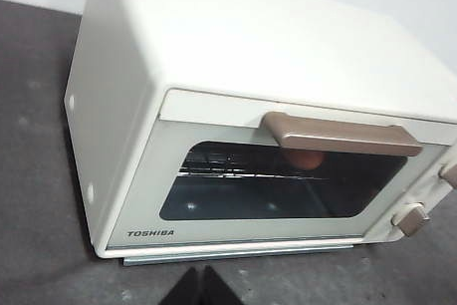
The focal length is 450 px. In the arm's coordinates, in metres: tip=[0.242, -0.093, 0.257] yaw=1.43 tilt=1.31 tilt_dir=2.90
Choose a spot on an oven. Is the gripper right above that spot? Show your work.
Oven: at (274, 50)
Spot straight below the gripper: below the picture
Offset right in the picture ≈ 0.063 m
Offset up in the picture ≈ 0.246 m
Picture right, in the arm's axes = (cos(yaw), sin(yaw)) = (cos(1.43), sin(1.43)) = (0.140, 0.990)
Picture up, in the arm's axes = (-sin(yaw), cos(yaw)) = (-0.990, 0.140)
Move = offset right * picture right + offset up * picture up = 0.063 * (0.140, 0.990) + 0.246 * (-0.990, 0.140) = (-0.235, 0.097) m
New position = tip + move = (0.242, -0.093) + (-0.235, 0.097) = (0.007, 0.004) m
Distance to move = sqrt((-0.235)^2 + 0.097^2) = 0.254 m
Lined up (within 0.02 m)? 0.254 >= 0.02, so no
